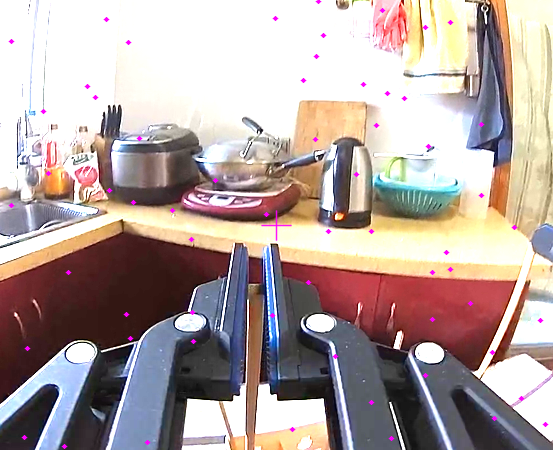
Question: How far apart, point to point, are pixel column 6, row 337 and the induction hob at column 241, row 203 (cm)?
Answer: It comes to 70.7 centimetres.

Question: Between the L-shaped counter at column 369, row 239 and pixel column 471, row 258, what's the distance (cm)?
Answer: Just about 25.6 centimetres.

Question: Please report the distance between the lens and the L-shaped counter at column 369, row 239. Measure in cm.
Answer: Maybe 84.3 centimetres.

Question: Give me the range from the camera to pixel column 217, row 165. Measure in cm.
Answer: Depth: 101.1 centimetres.

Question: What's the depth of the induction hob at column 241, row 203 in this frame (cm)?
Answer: The camera is 96.2 centimetres from the induction hob at column 241, row 203.

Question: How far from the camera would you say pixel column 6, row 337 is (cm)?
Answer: I'd say 57.5 centimetres.

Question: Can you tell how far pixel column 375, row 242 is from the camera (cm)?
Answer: Approximately 81.6 centimetres.

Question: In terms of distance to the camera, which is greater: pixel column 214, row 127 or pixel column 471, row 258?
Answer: That's pixel column 214, row 127.

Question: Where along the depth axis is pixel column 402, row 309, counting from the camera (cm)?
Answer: I'd say 76.5 centimetres.

